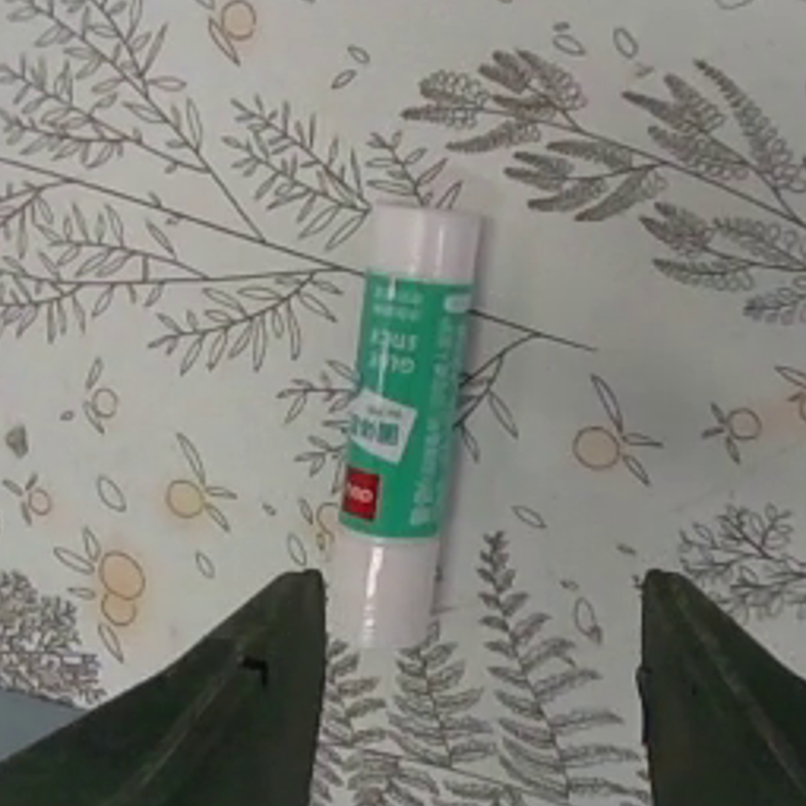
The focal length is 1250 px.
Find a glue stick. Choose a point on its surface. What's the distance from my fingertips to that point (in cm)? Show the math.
Where the fingertips would meet: pixel (479, 597), depth ≈ 14.9 cm
Glue stick: pixel (415, 282), depth ≈ 21.9 cm
Forward = object depth - fingertip depth = 21.9 - 14.9 = 7.0 cm
Right of the fingertips ≈ -1.2 cm
Down from the fingertips ≈ -4.6 cm
Straight-line distance = √(forward² + right² + down²) = √(7.0² + (-1.2)² + (-4.6)²) = 8.5 cm
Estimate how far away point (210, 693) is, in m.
0.103
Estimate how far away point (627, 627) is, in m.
0.238
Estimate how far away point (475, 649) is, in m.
0.248
